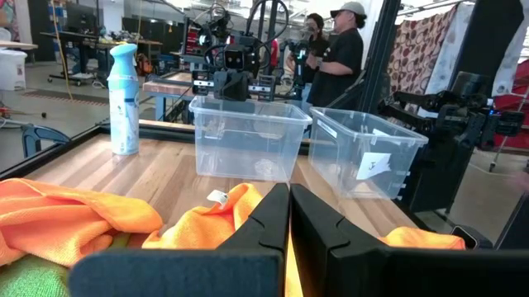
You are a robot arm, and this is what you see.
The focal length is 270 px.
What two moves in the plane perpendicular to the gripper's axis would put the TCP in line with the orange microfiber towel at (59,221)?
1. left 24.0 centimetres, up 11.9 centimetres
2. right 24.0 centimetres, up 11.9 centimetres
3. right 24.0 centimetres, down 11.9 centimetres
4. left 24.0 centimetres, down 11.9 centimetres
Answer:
4
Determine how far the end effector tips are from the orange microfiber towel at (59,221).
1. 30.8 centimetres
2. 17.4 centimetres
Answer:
1
